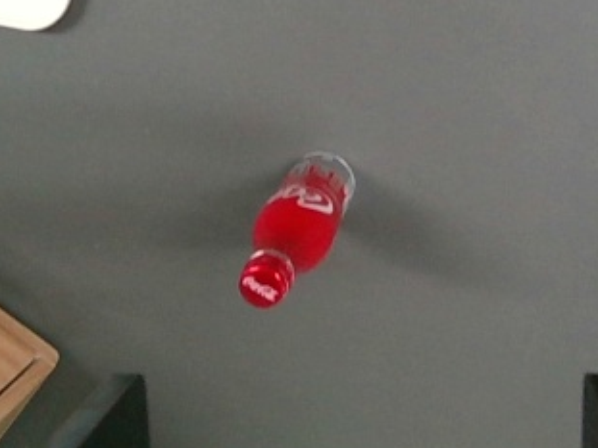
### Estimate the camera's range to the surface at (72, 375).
Roughly 719 mm.

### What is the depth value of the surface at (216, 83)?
Somewhere near 590 mm.

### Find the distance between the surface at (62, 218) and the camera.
660 mm, roughly.

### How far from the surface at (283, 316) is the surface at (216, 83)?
Roughly 207 mm in a straight line.

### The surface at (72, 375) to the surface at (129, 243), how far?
That's roughly 147 mm.

